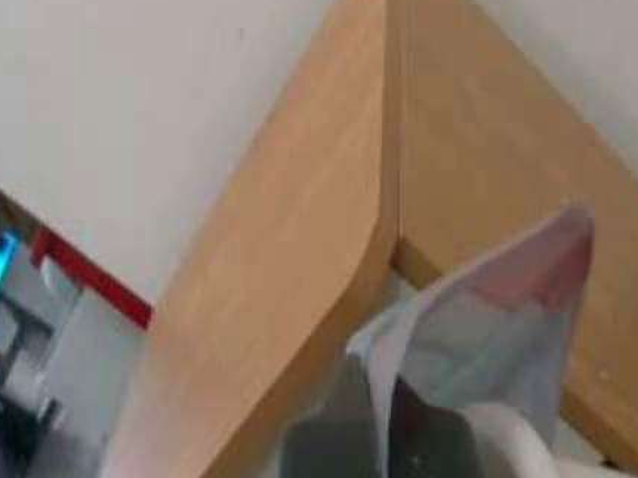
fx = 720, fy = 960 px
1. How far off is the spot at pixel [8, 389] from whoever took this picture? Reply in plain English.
The spot at pixel [8, 389] sits about 5882 mm away.
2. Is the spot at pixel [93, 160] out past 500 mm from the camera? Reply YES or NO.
YES
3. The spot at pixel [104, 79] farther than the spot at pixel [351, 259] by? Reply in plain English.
Looks like 380 mm.
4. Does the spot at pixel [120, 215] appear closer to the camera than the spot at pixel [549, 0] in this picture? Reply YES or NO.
NO
